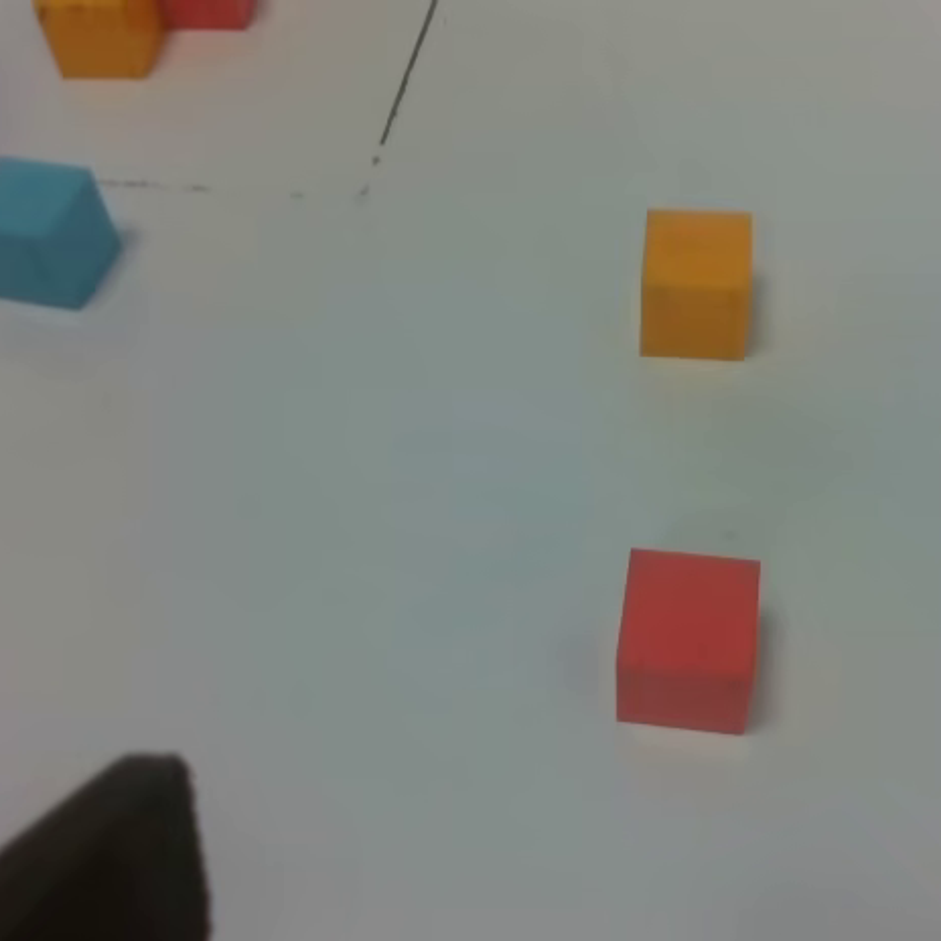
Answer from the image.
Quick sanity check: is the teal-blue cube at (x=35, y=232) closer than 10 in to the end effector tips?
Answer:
No
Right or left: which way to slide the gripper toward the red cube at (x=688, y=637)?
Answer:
Right
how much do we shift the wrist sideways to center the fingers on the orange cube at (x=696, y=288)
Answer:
1.4 in right
